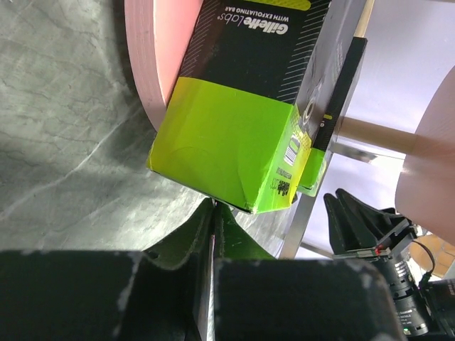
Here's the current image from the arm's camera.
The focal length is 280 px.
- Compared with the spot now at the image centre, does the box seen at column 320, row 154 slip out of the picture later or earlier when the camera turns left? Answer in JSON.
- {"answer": "earlier"}
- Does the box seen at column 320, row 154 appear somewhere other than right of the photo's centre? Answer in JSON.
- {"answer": "no"}
